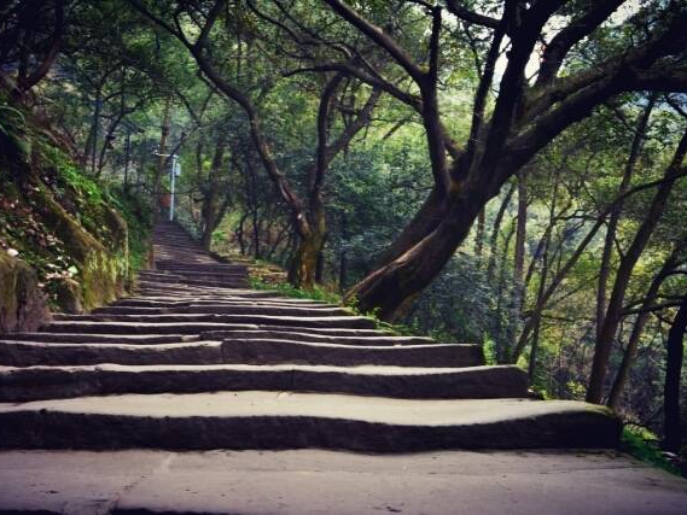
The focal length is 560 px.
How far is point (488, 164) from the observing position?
7.45m

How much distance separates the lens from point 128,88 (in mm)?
14923

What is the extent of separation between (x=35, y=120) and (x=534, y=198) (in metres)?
12.8

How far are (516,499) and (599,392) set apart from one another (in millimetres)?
8302

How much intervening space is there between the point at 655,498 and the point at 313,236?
9.46 m

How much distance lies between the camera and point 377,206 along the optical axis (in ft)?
45.3

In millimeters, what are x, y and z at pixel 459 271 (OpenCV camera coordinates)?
(2637, 329, 12764)

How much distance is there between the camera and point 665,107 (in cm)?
1084

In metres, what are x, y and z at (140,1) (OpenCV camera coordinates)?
(-3.65, -4.60, 9.98)

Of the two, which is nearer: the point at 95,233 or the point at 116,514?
the point at 116,514

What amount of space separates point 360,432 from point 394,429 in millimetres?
162

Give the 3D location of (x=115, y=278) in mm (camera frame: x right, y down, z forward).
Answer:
(-2904, 261, 7059)

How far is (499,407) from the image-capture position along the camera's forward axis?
3.11 metres

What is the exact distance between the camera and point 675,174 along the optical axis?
7.10 meters

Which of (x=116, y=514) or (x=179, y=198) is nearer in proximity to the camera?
(x=116, y=514)

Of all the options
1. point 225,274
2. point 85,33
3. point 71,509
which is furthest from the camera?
point 225,274

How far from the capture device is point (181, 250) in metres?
18.9

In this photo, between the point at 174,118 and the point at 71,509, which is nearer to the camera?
the point at 71,509

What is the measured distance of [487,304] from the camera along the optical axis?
13621mm

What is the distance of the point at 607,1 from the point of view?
21.7ft

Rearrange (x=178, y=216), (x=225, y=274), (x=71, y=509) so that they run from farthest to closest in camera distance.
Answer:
(x=178, y=216) > (x=225, y=274) > (x=71, y=509)

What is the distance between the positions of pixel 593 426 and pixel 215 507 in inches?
74.2

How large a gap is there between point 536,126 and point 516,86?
1044 millimetres
